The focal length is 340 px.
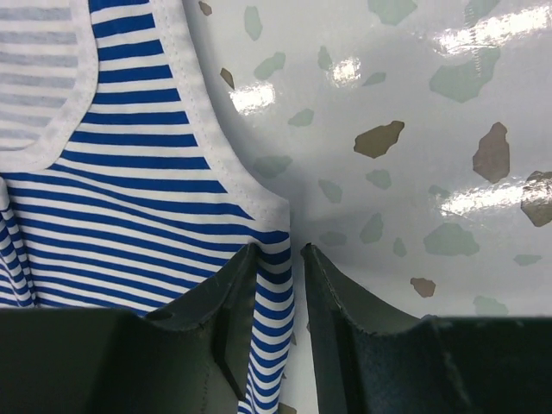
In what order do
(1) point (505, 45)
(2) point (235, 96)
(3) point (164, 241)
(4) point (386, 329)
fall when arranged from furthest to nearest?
(3) point (164, 241), (2) point (235, 96), (1) point (505, 45), (4) point (386, 329)

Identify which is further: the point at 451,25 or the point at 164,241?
the point at 164,241

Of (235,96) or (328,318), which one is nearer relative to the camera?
(328,318)

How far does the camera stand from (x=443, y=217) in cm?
13.1

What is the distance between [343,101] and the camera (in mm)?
127

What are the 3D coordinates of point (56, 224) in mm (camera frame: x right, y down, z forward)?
(-127, 7, 189)

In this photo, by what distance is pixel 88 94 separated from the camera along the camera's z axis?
0.498 feet

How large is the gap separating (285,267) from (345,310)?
71 millimetres

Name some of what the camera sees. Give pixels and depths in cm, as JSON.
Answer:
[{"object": "speckled terrazzo-pattern table", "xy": [414, 86], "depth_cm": 11.9}]

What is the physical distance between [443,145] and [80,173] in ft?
0.548

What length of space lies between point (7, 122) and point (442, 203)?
0.693 ft

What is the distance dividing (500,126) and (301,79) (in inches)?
2.84

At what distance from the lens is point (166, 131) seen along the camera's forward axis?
0.146 metres

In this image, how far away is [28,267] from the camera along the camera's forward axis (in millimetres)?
205

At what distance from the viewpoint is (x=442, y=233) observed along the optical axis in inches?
5.25

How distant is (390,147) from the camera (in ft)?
0.420

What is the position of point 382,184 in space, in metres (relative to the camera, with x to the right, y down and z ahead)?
(0.039, -0.011, 0.134)

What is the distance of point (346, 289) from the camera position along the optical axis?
94 millimetres
